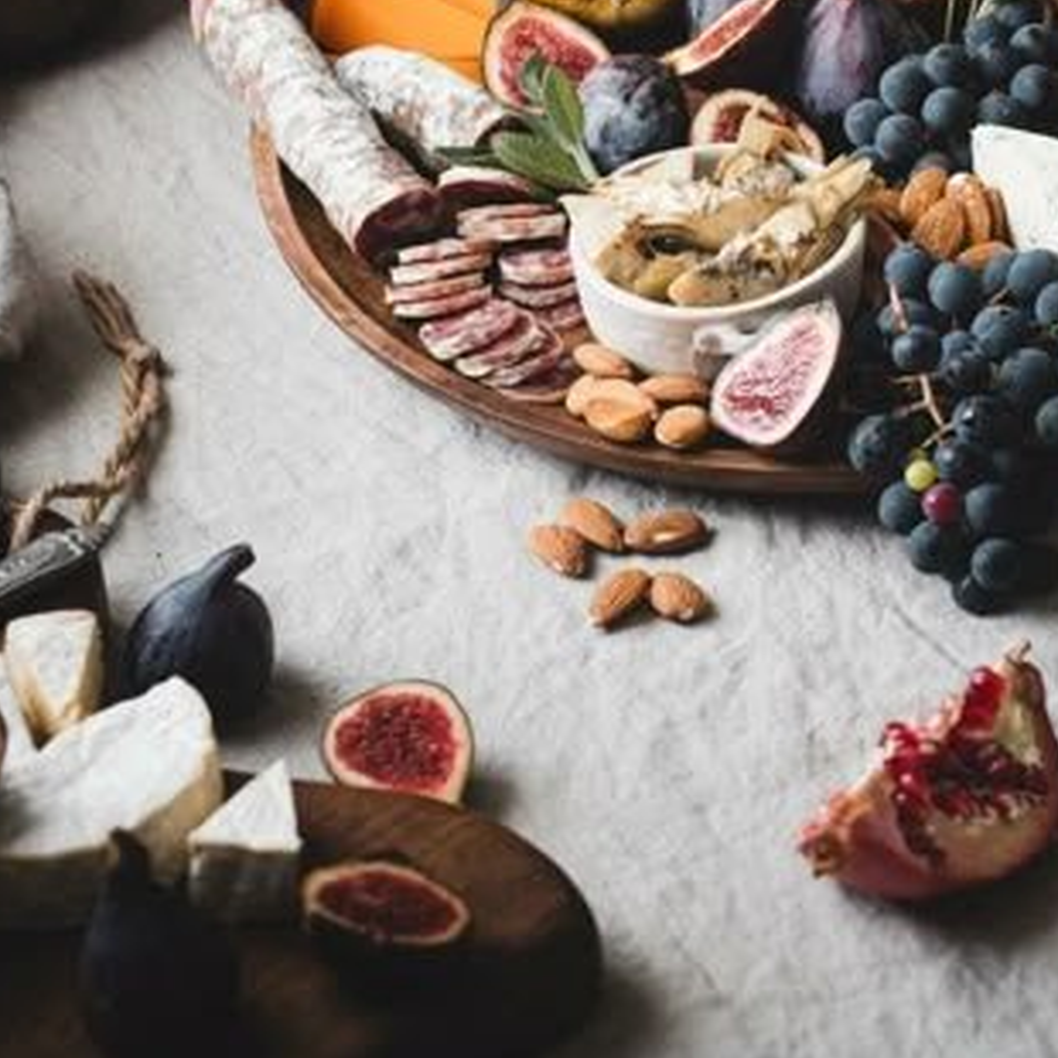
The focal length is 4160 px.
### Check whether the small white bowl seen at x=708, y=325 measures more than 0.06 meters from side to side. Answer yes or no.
Yes.

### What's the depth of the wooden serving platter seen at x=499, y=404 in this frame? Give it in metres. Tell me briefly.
1.3 meters.

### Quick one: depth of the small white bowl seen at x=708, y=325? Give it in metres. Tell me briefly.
Somewhere near 1.3 meters.

